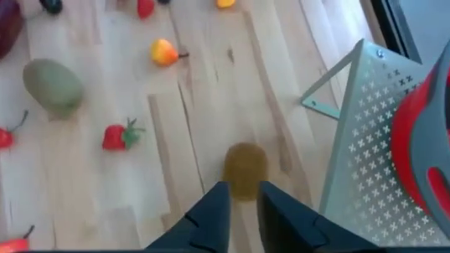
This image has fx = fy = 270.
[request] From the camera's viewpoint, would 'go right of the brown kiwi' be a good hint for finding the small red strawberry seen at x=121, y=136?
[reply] no
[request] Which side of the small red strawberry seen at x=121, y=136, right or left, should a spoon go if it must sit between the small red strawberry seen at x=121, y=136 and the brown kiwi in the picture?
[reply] right
